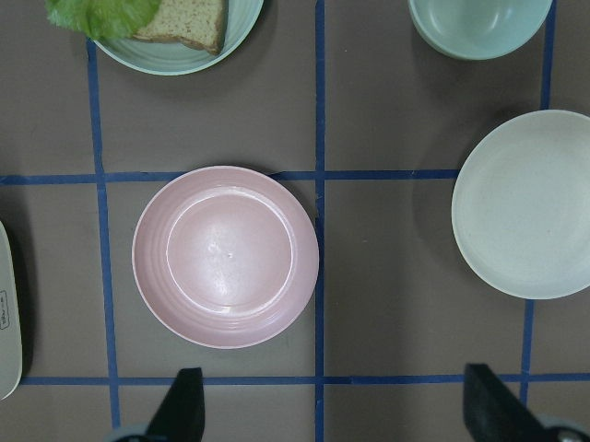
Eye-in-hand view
fingertips to the pink plate at (226, 260) under 800 mm?
A) No B) Yes
=> B
